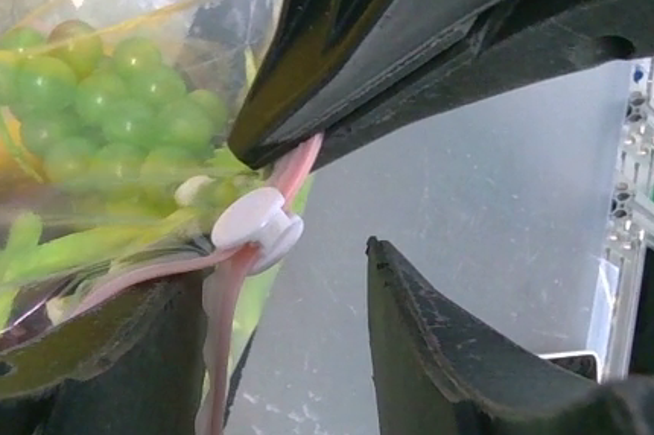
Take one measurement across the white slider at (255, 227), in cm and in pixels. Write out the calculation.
Physical size: about 1.4 cm
Endpoints: (232, 204), (284, 256)
Size in pixels = sqrt((284 - 232)^2 + (256 - 204)^2) = 74 px
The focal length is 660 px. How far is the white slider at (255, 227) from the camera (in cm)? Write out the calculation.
Depth = focal length * physical size / size in pixels = 660 * 1.4 / 74 = 12.5 cm
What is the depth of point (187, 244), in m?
0.137
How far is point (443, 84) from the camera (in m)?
0.121
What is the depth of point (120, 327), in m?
0.091
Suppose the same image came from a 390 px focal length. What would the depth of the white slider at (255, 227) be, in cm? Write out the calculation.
Depth = focal length * physical size / size in pixels = 390 * 1.4 / 74 = 7.4 cm
